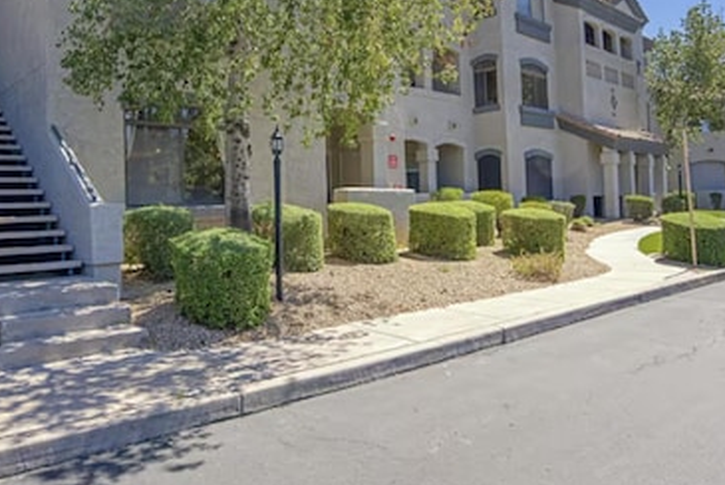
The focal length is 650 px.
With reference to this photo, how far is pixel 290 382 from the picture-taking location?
575 cm

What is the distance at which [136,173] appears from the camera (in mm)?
11017

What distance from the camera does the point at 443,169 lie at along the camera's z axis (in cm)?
2455

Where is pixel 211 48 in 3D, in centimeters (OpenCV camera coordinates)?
(-194, -248, 803)

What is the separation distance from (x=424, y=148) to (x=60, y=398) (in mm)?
18623

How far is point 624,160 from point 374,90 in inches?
923

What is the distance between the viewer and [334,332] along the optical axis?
7626mm

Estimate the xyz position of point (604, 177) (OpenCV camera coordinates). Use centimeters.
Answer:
(1018, -277, 2768)

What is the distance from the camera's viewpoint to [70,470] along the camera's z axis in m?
4.30

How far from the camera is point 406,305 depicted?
906cm

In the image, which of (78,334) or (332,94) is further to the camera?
(332,94)

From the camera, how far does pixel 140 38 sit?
849 cm

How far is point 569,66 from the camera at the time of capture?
27520 mm

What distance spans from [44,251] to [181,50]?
3.32 meters

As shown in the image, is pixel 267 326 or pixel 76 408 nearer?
pixel 76 408

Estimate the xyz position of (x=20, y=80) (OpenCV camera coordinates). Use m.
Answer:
(-5.99, -2.83, 10.86)

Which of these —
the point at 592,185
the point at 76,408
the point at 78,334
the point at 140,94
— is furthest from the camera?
the point at 592,185

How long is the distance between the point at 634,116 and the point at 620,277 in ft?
74.3

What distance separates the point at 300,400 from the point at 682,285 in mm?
8452

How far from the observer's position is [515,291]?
416 inches

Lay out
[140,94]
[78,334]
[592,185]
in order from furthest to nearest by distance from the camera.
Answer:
[592,185] → [140,94] → [78,334]

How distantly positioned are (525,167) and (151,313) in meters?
20.0

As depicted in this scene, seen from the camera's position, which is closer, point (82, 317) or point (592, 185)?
point (82, 317)
